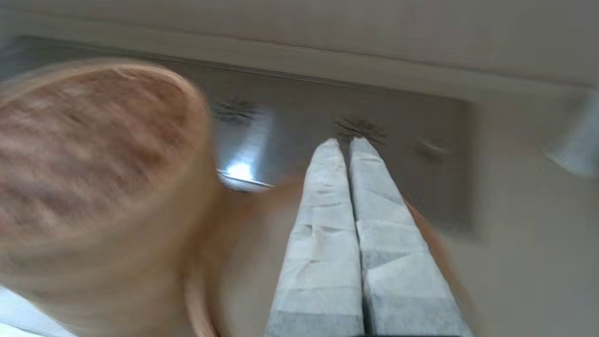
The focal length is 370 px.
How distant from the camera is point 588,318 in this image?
1.543ft

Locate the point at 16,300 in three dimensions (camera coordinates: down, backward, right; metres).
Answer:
(0.179, -0.518, -0.382)

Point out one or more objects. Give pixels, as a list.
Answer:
- lid (68,143)

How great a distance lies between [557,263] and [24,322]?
73.5 centimetres

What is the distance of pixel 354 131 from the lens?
71.0 cm

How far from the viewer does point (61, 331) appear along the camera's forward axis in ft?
1.617

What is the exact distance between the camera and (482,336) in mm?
466

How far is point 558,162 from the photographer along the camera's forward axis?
0.637 m

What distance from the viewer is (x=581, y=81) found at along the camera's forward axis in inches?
29.48

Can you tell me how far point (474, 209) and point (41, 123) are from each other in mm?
613

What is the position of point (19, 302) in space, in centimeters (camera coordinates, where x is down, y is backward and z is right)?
(18.1, -51.6, -37.6)

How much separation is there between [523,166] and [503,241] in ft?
0.563

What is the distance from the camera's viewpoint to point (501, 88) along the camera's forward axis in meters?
0.762

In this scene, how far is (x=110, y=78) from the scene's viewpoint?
1.563 ft

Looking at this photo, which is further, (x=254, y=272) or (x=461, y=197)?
(x=461, y=197)

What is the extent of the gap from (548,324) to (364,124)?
0.437 metres

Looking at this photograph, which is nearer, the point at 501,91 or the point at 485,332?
the point at 485,332
